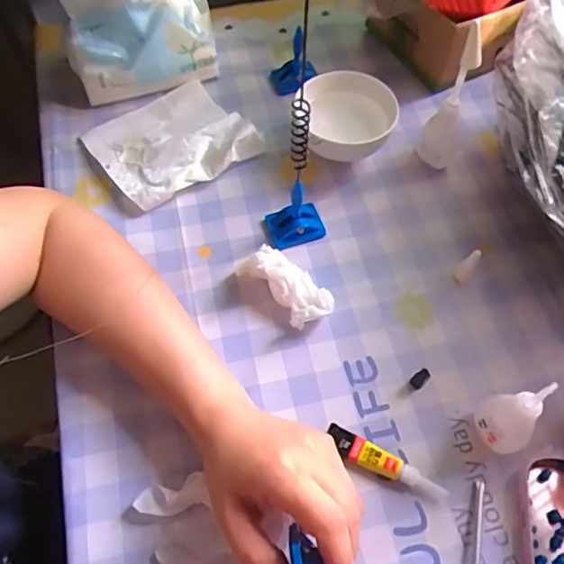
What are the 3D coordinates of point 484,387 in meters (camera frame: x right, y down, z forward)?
(0.147, 0.077, 0.380)

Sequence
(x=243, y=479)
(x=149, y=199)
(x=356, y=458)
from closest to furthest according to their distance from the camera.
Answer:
1. (x=243, y=479)
2. (x=356, y=458)
3. (x=149, y=199)

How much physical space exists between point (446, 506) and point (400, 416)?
6.3 cm

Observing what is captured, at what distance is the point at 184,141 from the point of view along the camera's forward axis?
0.47m

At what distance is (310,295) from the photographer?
392mm

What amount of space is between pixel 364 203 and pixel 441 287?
0.10 metres

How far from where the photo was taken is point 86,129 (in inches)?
19.40

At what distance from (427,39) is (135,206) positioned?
1.056 ft

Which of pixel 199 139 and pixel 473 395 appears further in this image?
pixel 199 139

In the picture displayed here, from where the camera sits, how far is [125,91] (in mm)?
502

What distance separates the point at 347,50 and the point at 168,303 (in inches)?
14.80

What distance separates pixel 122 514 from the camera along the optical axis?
33.2 centimetres

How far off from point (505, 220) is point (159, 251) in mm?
294

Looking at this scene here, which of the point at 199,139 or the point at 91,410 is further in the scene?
the point at 199,139

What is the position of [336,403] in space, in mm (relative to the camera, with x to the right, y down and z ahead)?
(39, 86, 372)

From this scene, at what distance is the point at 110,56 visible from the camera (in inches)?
19.23

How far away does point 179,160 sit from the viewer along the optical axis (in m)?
0.47

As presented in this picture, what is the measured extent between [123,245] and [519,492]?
0.32 metres

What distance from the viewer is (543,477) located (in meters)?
0.35

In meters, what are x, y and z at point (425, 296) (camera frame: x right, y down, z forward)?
(0.114, 0.012, 0.414)

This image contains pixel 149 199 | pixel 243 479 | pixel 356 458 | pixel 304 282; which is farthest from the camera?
pixel 149 199

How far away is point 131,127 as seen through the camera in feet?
1.62
